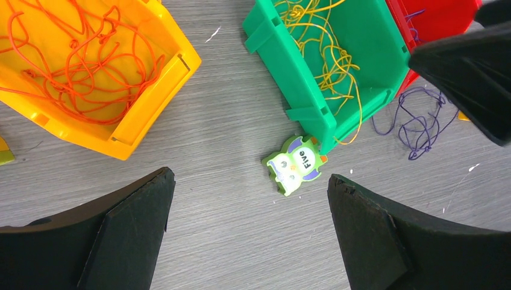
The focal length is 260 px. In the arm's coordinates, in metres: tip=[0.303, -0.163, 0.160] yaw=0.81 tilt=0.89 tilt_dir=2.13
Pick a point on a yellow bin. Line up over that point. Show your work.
Yellow bin: pixel (114, 140)
Going straight down, the gripper lands at: (212, 159)
Error right in the image ≈ -0.089 m
Error up in the image ≈ 0.021 m
Image right, in the arm's axes = (cos(yaw), sin(yaw)) = (cos(0.81), sin(0.81)) = (0.689, 0.724)
Image up, in the arm's axes = (-sin(yaw), cos(yaw)) = (-0.724, 0.689)
Move = error right × image right + error up × image up = -0.089 × (0.689, 0.724) + 0.021 × (-0.724, 0.689) = (-0.077, -0.050) m
New position = tip + move = (0.303, -0.163) + (-0.077, -0.050) = (0.226, -0.213) m
Distance to move = √((-0.077)² + (-0.050)²) = 0.092 m
Lined up already (within 0.02 m)? 0.092 ≥ 0.02, so no
